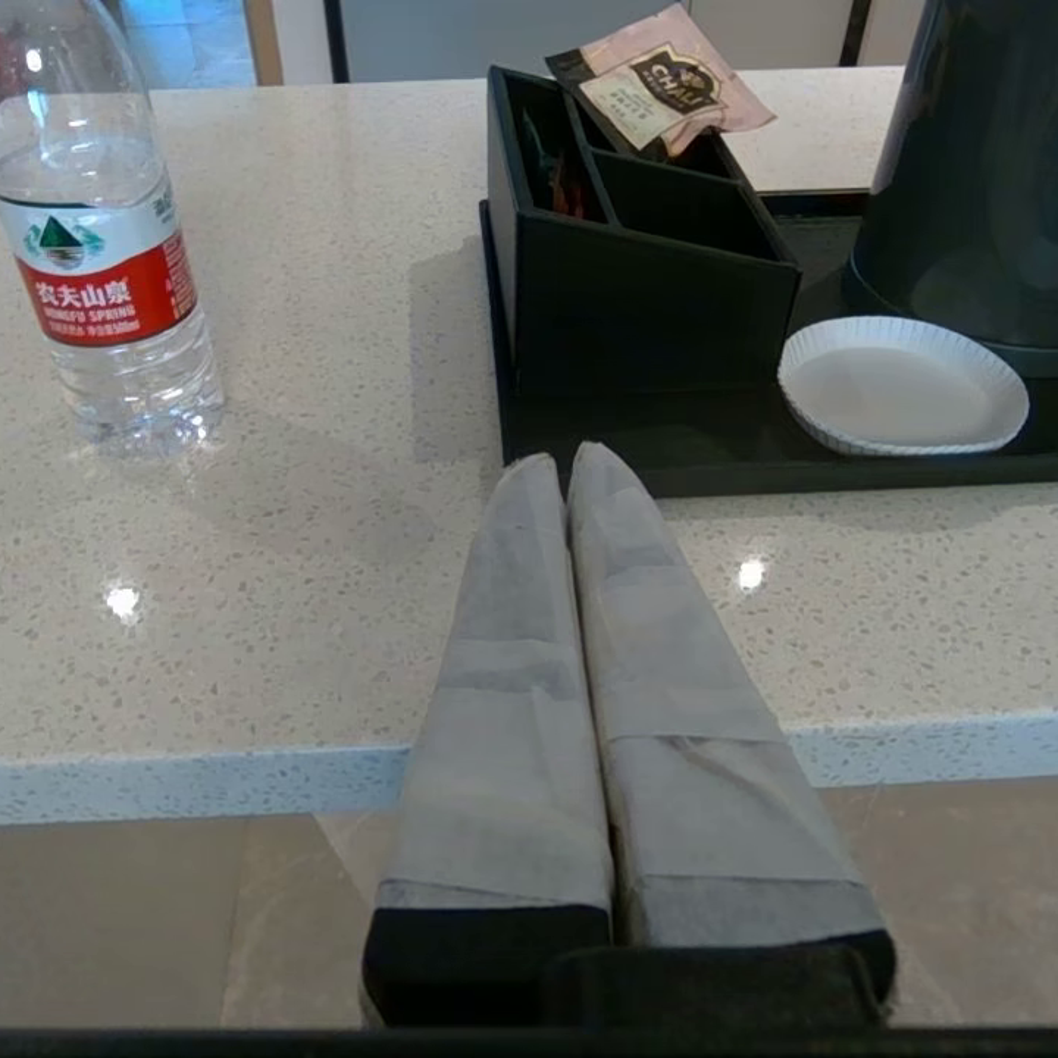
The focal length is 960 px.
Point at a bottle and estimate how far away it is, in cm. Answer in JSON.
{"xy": [53, 97], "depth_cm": 30.8}
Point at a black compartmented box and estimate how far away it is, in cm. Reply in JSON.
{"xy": [654, 291], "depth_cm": 39.0}
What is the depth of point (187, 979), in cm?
93.8
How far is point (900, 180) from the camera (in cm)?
43.8
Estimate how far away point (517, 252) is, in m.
0.38
